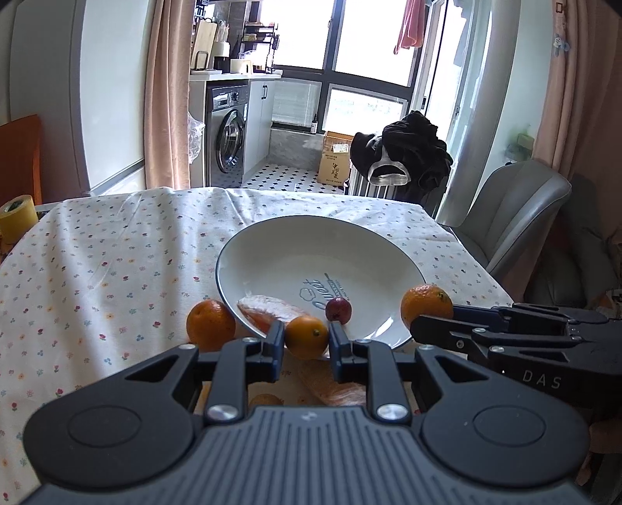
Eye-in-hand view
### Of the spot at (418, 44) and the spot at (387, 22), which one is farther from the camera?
The spot at (387, 22).

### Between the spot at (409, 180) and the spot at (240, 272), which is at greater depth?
The spot at (409, 180).

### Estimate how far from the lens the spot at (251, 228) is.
0.313 m.

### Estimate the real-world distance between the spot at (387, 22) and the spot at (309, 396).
2.842 m.

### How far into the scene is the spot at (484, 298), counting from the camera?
0.330 m.

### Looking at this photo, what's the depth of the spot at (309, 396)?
0.206 m.

